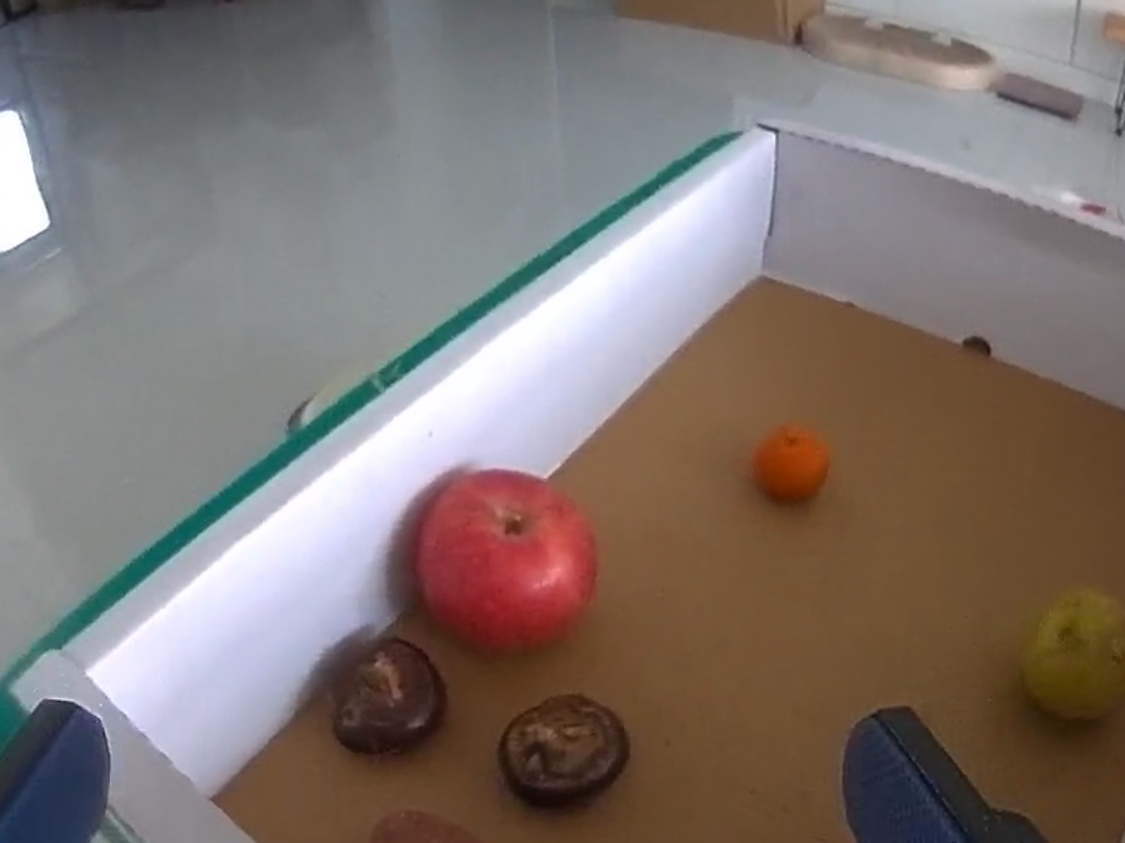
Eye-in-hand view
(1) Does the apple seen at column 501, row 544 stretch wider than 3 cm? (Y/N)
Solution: Y
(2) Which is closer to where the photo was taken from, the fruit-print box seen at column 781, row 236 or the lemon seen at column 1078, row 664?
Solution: lemon
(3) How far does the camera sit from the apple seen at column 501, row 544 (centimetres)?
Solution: 31.6
